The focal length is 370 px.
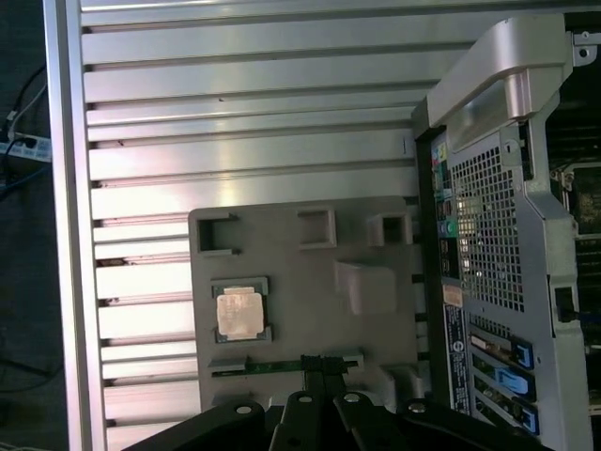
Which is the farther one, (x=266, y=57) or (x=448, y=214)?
(x=266, y=57)

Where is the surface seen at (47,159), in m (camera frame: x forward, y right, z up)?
(1.158, -0.797, 0.223)

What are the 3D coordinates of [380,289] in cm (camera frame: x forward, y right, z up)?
(23.0, 5.0, -3.7)

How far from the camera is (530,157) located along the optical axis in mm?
227

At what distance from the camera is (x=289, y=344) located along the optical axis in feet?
1.201

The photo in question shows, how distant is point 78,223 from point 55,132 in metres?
0.094

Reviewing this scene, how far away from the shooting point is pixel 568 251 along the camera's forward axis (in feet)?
0.685

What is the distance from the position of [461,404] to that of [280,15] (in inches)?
16.92

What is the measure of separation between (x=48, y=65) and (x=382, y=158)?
35.3 cm

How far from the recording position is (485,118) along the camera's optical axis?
0.260 metres

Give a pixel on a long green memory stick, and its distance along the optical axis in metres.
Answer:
(283, 365), 0.361 metres

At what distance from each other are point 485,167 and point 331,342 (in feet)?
0.693

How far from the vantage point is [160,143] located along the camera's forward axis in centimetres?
37.5

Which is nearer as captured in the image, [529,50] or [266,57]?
[529,50]

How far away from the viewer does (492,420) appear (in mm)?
317

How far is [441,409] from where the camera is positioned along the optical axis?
10.9cm

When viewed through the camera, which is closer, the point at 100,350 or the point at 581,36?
the point at 581,36

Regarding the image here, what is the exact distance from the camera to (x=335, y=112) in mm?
380
